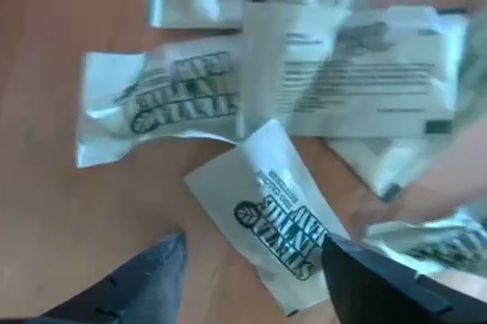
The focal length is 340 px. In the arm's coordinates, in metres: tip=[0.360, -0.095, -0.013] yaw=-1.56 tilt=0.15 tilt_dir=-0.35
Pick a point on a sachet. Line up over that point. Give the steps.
Sachet: at (279, 238)
Spot straight below the gripper: (257, 245)
Offset right in the image ≈ 0.006 m
Offset up in the image ≈ 0.004 m
Image right, in the arm's axes = (cos(yaw), sin(yaw)) = (cos(-1.56), sin(-1.56)) = (0.011, -1.000)
Image up, in the arm's axes = (-sin(yaw), cos(yaw)) = (1.000, 0.011)
Move = offset right · image right + offset up · image up = 0.006 · (0.011, -1.000) + 0.004 · (1.000, 0.011) = (0.004, -0.006) m
New position = tip + move = (0.360, -0.095) + (0.004, -0.006) = (0.364, -0.101) m
Length of the move = √(0.004² + (-0.006)²) = 0.007 m
Already lined up (within 0.02 m)? 0.007 < 0.02, so yes
